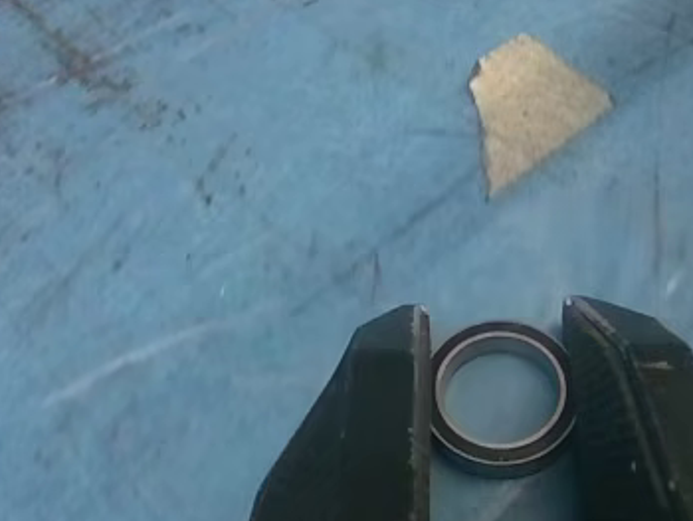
- Which is further into the scene, the spot at pixel <357, 20> or the spot at pixel <99, 300>? Reply in plain English.
- Between the spot at pixel <99, 300> and the spot at pixel <357, 20>, the one that lies farther from the camera is the spot at pixel <357, 20>.
- Which is further into the scene, the spot at pixel <76, 321> or the spot at pixel <351, 347>? Reply in plain English.
- Between the spot at pixel <351, 347> and the spot at pixel <76, 321>, the one that lies farther from the camera is the spot at pixel <76, 321>.
- Which is further into the scene, the spot at pixel <539, 208> or the spot at pixel <34, 203>? Reply in plain English.
- Between the spot at pixel <34, 203> and the spot at pixel <539, 208>, the one that lies farther from the camera is the spot at pixel <34, 203>.
- Quick one: depth of the spot at pixel <246, 280>? Reply in plain English.
- The distance between the camera and the spot at pixel <246, 280> comes out to 11.9 cm.
- How far is it from the spot at pixel <76, 321> over to the spot at pixel <357, 20>? Reply in plain English.
- The actual distance between the spot at pixel <76, 321> and the spot at pixel <357, 20> is close to 7.8 cm.
